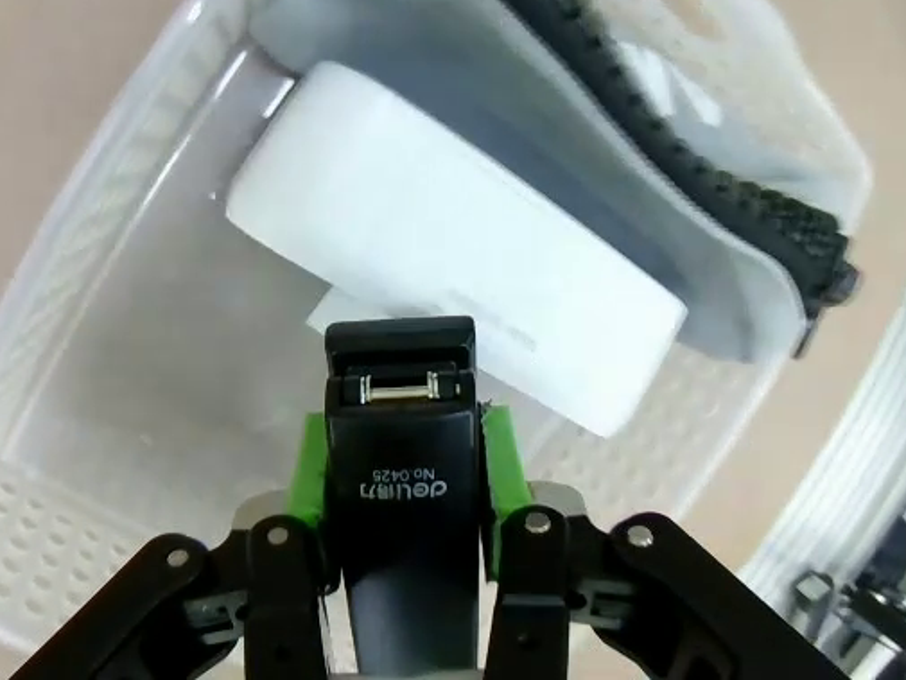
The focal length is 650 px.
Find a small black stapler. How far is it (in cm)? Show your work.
Location: (399, 485)
Edges: (325, 502), (484, 490)
Size in the image = √((484 - 325)² + (502 - 490)²) = 159 px
Actual size ≈ 3.0 cm
Depth = focal length · actual size / size in the image = 650 · 3.0 / 159 = 12.3 cm
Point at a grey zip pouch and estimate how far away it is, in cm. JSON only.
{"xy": [574, 162], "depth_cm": 15.7}
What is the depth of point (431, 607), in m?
0.117
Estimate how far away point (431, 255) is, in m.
0.160
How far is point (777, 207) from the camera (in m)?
0.142
